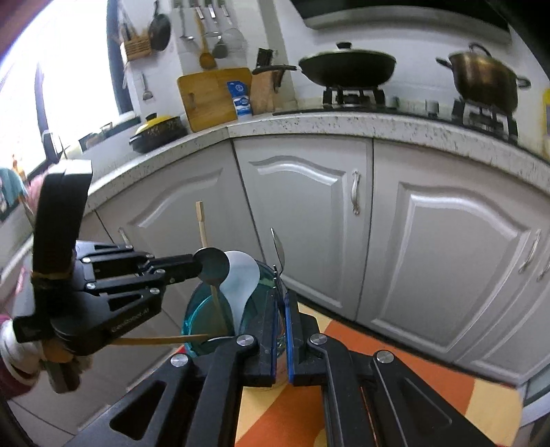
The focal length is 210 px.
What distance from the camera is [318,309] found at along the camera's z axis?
2.830 feet

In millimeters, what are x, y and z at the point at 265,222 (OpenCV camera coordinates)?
(-42, -79, 769)

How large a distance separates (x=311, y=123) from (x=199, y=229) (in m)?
0.461

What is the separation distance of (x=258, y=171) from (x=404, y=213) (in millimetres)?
437

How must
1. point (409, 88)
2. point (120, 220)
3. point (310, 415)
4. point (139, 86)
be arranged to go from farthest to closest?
point (139, 86), point (409, 88), point (120, 220), point (310, 415)

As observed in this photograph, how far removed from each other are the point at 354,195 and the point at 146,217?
0.535 m

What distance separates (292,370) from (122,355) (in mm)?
784

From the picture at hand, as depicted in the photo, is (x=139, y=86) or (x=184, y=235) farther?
(x=139, y=86)

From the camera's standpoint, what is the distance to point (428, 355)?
54.7cm

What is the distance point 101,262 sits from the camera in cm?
13.3

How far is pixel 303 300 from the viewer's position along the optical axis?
0.918m

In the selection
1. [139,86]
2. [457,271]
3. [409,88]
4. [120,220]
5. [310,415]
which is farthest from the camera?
[139,86]

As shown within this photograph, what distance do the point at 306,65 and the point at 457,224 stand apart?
1.947 ft

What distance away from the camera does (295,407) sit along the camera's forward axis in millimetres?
211

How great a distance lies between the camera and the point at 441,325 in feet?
1.488

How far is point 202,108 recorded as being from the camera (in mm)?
740

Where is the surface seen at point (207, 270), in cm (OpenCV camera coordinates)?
(-6.9, 2.7, 20.5)

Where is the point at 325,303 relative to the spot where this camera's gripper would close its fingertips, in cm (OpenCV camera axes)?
(19.1, 19.7, 67.5)

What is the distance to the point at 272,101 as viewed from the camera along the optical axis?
0.795 metres

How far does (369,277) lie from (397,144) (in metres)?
0.388

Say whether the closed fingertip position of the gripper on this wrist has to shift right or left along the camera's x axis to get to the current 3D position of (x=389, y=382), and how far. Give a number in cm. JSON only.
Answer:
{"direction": "right", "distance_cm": 3.7}

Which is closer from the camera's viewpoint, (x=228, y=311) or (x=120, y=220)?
(x=228, y=311)

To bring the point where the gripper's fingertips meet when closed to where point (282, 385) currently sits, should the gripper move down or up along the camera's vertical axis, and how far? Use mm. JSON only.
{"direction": "down", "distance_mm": 153}

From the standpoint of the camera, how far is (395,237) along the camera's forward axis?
44.3 cm

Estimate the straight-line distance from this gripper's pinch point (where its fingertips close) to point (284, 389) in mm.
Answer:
189

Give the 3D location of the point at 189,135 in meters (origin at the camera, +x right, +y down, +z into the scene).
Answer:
(-0.337, -0.416, 0.690)

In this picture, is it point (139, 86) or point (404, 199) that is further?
point (139, 86)
